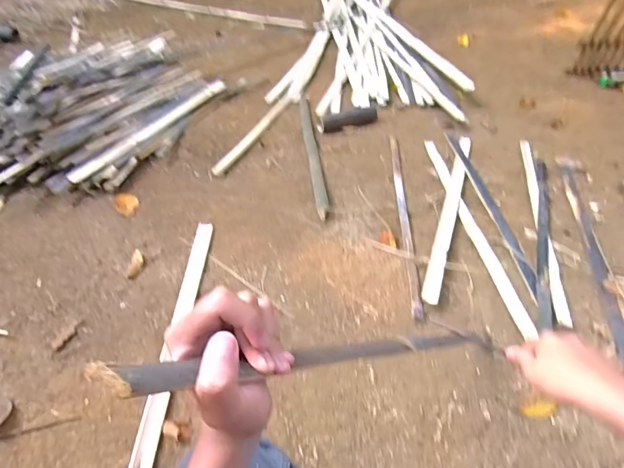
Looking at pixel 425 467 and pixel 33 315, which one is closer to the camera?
pixel 425 467

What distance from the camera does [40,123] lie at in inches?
59.47

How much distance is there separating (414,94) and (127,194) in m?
1.357

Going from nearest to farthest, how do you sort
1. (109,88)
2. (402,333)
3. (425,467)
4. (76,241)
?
(425,467) → (402,333) → (76,241) → (109,88)

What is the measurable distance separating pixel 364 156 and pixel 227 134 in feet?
1.794

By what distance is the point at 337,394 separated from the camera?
0.854m

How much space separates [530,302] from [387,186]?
563 millimetres

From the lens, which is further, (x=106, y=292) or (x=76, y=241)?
(x=76, y=241)

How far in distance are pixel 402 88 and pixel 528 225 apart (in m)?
1.052

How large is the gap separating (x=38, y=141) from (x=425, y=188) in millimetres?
1300

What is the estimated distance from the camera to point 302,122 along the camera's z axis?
1.763 metres

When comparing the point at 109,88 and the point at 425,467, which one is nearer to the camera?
the point at 425,467

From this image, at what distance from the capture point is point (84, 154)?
4.659 ft

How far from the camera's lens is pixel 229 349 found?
242 millimetres

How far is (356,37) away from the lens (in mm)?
2699

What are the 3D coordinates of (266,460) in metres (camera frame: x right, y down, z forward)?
(-0.059, 0.294, 0.545)

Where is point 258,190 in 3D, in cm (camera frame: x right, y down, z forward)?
(-17.5, -14.4, 138.9)

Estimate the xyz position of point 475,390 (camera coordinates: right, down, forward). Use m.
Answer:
(0.331, 0.316, 0.852)

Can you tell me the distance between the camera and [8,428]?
80.3cm

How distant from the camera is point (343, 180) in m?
1.407

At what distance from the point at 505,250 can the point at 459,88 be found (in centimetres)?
108.8

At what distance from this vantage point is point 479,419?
31.92 inches

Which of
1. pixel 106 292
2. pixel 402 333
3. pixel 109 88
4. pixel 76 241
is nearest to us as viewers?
pixel 402 333
